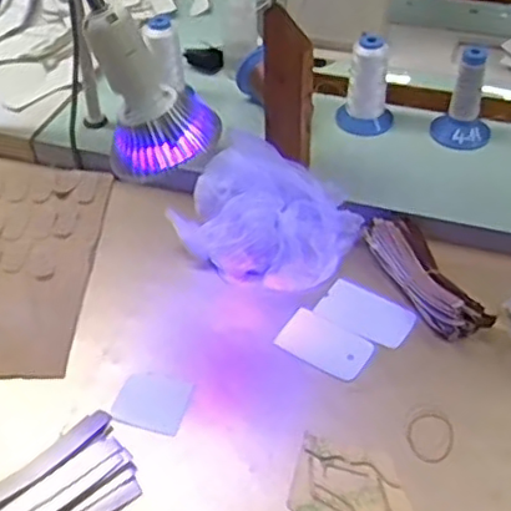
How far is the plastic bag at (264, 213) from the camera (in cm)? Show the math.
Opposite edges: (206, 164), (336, 272)
Real size: about 17.5 cm
Size in pixels = sqrt((336 - 206)^2 + (272 - 164)^2) = 169 px
Focal length: about 730 px
Depth = focal length * real size / size in pixels = 730 * 17.5 / 169 = 75.6 cm
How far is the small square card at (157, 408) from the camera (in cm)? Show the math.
Opposite edges: (119, 391), (186, 412)
Real size: about 6.1 cm
Size in pixels = sqrt((186 - 119)^2 + (412 - 391)^2) = 70 px
Depth = focal length * real size / size in pixels = 730 * 6.1 / 70 = 63.6 cm
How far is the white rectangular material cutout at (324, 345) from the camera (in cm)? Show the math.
Opposite edges: (285, 324), (365, 366)
Real size: about 8.4 cm
Size in pixels = sqrt((365 - 285)^2 + (366 - 324)^2) = 90 px
Depth = focal length * real size / size in pixels = 730 * 8.4 / 90 = 68.1 cm
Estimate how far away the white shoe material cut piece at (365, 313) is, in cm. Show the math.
Opposite edges: (326, 293), (409, 334)
Real size: about 8.9 cm
Size in pixels = sqrt((409 - 326)^2 + (334 - 293)^2) = 93 px
Depth = focal length * real size / size in pixels = 730 * 8.9 / 93 = 69.9 cm
